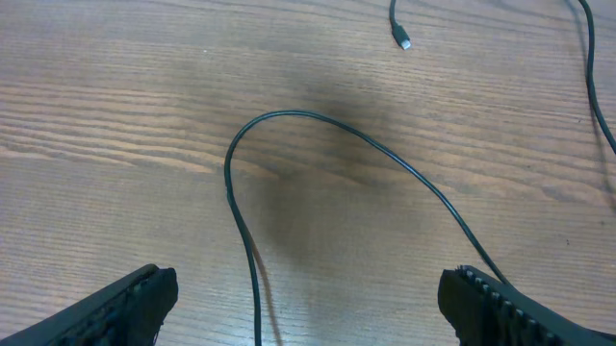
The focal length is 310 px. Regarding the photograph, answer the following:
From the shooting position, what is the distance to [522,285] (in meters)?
0.257

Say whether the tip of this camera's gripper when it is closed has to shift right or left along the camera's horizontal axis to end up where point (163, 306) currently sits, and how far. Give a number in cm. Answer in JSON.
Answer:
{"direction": "left", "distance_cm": 4.7}

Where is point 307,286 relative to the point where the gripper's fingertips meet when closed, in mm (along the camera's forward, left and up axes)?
(162, 1, -60)

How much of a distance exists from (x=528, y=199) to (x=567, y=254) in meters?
0.053

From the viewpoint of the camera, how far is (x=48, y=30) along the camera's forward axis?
34.4 cm

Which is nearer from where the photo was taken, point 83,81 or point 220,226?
point 220,226

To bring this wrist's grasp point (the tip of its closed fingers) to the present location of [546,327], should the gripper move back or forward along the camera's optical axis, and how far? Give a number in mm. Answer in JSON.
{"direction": "back", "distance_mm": 32}

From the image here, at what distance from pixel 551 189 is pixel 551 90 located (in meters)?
0.110

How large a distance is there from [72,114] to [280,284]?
0.874ft

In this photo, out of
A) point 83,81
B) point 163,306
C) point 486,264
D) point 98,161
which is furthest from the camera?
point 83,81

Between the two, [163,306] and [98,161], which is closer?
[163,306]

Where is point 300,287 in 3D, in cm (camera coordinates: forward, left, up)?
(25.7, 0.8, -9.4)

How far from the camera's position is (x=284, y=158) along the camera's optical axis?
0.294m

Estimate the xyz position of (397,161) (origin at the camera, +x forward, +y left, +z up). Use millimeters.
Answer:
(293, -81, 11)

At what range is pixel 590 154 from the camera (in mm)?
295

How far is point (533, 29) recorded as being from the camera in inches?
13.54

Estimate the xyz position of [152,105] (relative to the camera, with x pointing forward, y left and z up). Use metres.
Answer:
(0.313, 0.159, 0.069)

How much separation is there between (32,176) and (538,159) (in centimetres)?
47.6

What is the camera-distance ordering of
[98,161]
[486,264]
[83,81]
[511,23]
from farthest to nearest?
1. [511,23]
2. [83,81]
3. [98,161]
4. [486,264]

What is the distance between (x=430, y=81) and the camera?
322mm

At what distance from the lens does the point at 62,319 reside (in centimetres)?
6.3

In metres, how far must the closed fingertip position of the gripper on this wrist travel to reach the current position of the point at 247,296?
0.180

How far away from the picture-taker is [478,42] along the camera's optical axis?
338 millimetres

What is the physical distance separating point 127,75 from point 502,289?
14.50 inches

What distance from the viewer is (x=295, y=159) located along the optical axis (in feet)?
0.963

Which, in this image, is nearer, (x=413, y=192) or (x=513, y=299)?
(x=513, y=299)

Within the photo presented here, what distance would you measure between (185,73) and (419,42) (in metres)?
0.252
